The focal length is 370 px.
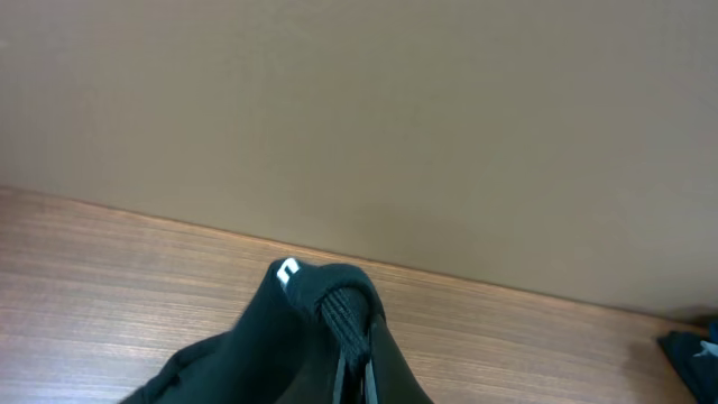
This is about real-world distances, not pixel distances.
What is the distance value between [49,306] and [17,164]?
204mm

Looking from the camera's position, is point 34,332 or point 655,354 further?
point 655,354

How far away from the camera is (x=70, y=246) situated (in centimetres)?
48.6

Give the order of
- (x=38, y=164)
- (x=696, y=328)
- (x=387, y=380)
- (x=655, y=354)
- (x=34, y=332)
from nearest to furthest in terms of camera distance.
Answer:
(x=387, y=380) < (x=34, y=332) < (x=38, y=164) < (x=655, y=354) < (x=696, y=328)

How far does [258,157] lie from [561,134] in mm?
343

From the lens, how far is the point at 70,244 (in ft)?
1.597

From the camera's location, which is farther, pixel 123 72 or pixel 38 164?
pixel 38 164

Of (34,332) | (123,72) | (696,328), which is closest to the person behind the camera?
(123,72)

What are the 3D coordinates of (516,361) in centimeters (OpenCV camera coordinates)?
(22.5, 22.8, 51.9)

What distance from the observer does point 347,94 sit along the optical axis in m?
0.370

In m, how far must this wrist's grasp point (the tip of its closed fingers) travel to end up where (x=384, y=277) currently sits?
0.481

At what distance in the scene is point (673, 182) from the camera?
420mm

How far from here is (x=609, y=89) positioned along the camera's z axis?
1.131 ft

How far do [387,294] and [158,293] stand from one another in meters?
0.313

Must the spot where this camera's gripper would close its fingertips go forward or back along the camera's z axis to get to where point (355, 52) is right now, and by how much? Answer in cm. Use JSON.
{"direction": "forward", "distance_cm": 24.2}

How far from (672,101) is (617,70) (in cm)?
7.3

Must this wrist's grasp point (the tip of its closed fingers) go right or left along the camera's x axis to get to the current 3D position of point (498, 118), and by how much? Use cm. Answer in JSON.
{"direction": "right", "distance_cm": 14.5}

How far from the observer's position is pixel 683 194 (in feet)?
1.421

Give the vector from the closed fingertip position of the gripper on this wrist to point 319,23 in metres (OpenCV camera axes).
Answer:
(-0.035, -0.192, 0.225)

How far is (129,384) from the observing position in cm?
39.2

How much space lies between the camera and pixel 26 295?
430 millimetres

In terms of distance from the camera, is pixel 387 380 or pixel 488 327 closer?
pixel 387 380

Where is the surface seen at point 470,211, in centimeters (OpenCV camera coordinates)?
(14.7, 1.1, 48.3)

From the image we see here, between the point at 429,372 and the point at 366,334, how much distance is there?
0.454 m

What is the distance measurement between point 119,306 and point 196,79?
0.297m

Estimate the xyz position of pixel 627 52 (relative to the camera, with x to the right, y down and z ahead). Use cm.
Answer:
(23.7, -13.3, 31.9)

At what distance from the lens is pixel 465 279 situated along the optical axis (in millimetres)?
601
